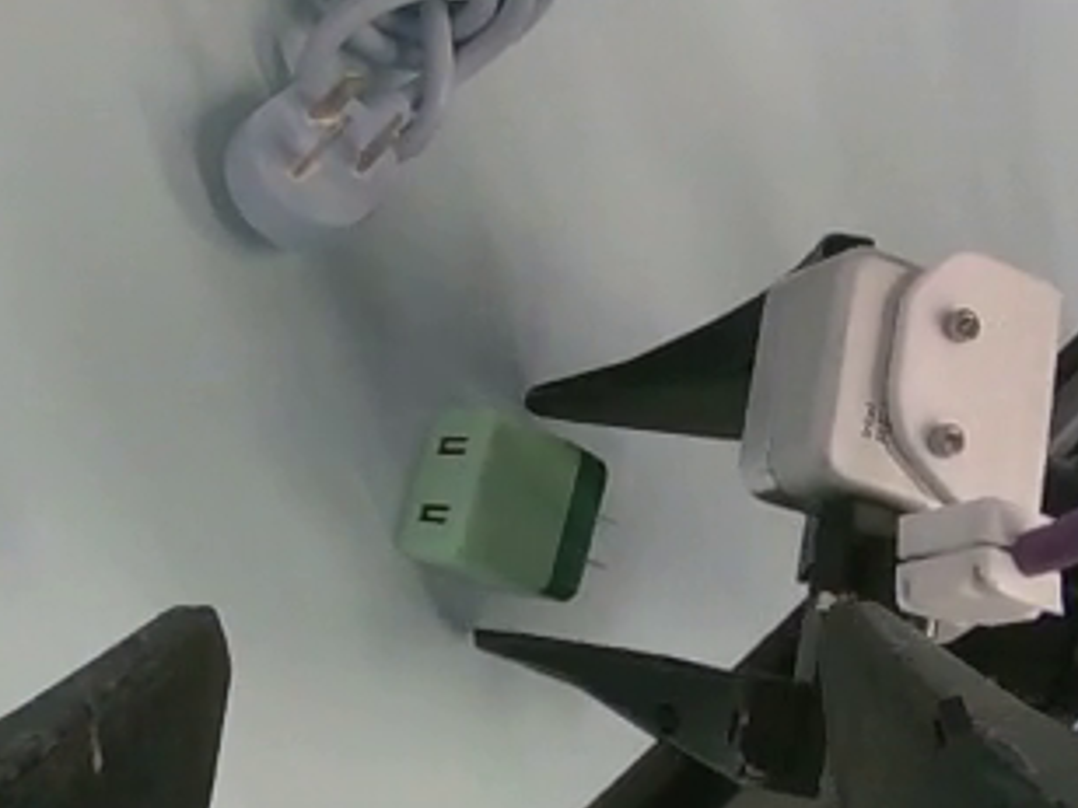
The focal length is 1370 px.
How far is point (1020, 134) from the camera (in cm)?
57.0
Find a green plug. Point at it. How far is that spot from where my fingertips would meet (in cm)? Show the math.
Where the fingertips would meet: at (516, 638), depth ≈ 14.9 cm
Green plug: at (502, 515), depth ≈ 35.0 cm
Forward = object depth − fingertip depth = 35.0 − 14.9 = 20.1 cm
Right of the fingertips ≈ -0.6 cm
Down from the fingertips ≈ -0.8 cm
Straight-line distance = √(forward² + right² + down²) = √(20.1² + (-0.6)² + (-0.8)²) = 20.1 cm
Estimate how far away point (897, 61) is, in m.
0.51
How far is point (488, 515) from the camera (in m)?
0.35
